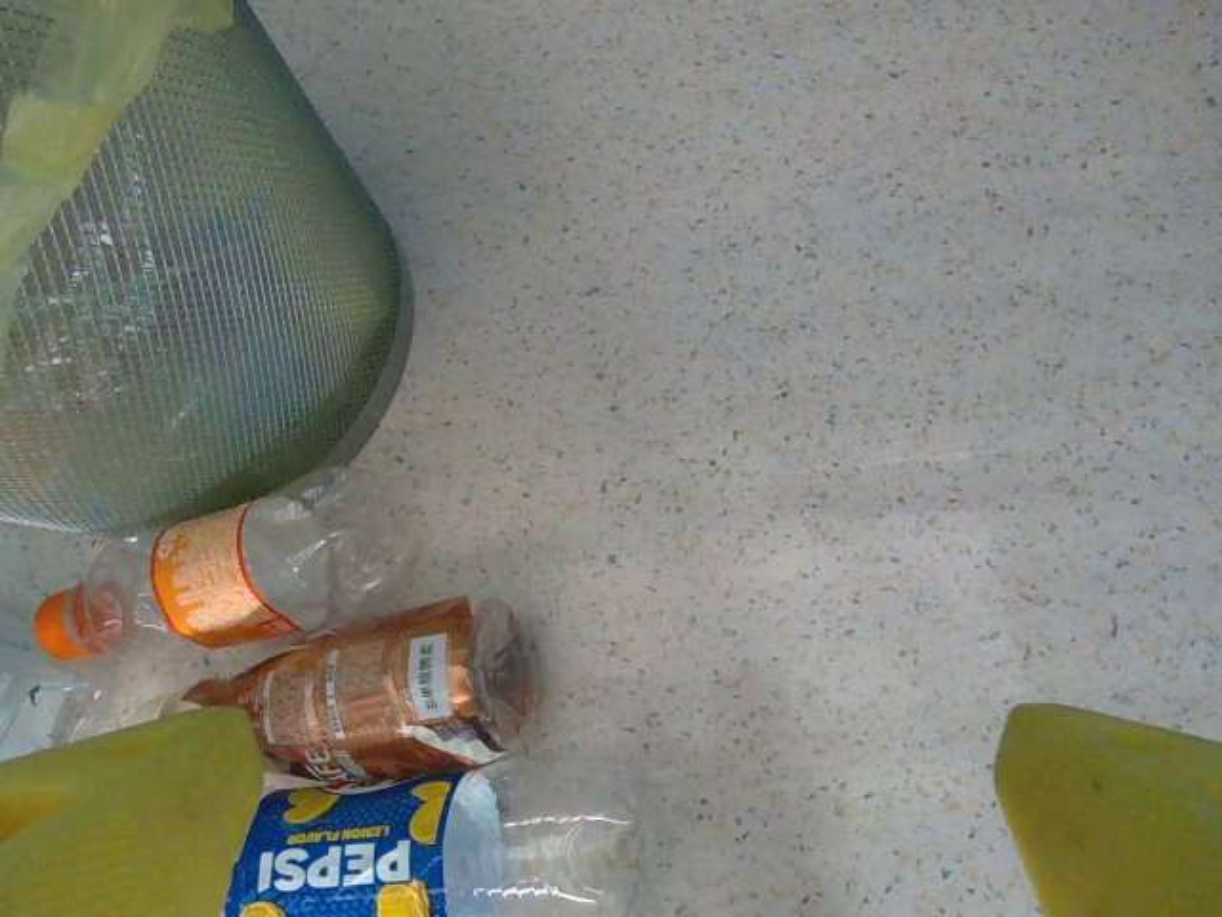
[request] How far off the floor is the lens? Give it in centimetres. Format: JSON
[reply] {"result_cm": 30.7}
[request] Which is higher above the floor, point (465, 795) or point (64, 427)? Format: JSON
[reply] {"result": "point (64, 427)"}
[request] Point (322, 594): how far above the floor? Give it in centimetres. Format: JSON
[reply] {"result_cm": 4.9}
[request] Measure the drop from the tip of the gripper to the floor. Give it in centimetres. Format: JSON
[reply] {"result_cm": 21.0}
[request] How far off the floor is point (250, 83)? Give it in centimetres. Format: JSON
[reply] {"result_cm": 15.1}
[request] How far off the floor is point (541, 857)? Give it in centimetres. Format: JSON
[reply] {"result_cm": 3.1}
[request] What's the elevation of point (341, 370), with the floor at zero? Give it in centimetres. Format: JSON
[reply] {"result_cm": 5.1}
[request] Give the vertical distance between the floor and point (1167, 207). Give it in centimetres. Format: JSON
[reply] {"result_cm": 0.0}
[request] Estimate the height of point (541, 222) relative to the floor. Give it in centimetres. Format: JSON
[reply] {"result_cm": 0.0}
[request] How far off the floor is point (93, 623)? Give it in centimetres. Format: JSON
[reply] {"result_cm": 4.7}
